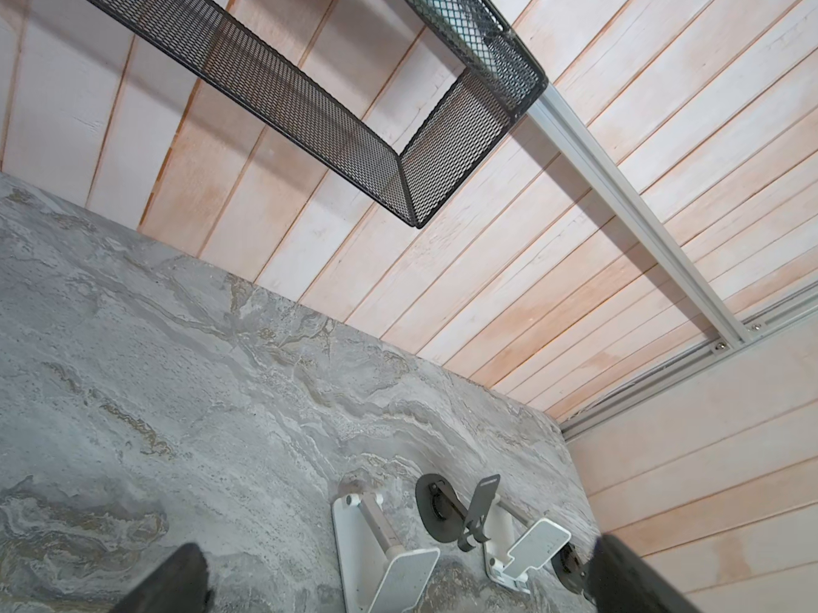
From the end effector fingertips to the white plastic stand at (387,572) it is 30 centimeters.
